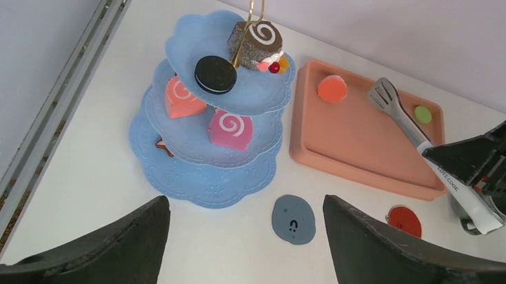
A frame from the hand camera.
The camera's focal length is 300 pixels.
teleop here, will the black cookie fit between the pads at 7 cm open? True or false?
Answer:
True.
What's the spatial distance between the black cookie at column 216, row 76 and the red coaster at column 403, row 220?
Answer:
48.0 cm.
